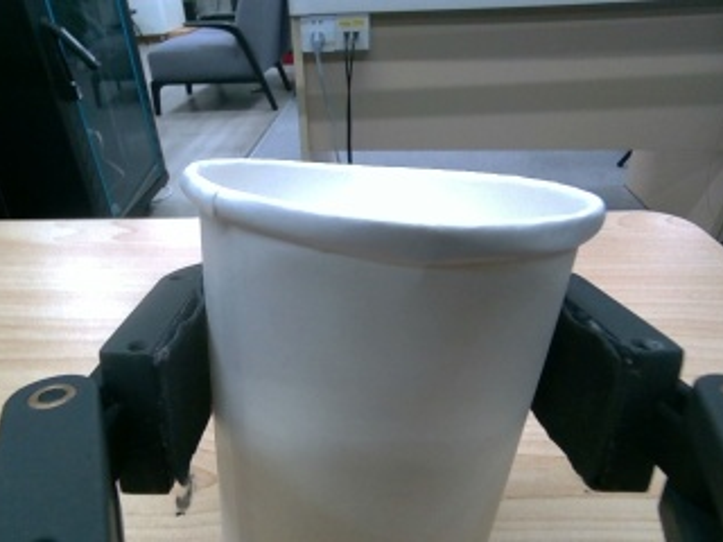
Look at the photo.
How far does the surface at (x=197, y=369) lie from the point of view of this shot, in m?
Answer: 0.078 m.
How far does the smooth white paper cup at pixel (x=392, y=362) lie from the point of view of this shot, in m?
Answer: 0.061 m.
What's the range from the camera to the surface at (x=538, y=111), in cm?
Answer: 132.6 cm.
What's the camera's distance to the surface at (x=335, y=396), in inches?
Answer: 2.5 in.
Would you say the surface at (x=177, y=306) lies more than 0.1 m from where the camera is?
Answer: No.
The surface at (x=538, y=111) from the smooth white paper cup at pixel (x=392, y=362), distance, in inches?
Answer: 55.7 in.
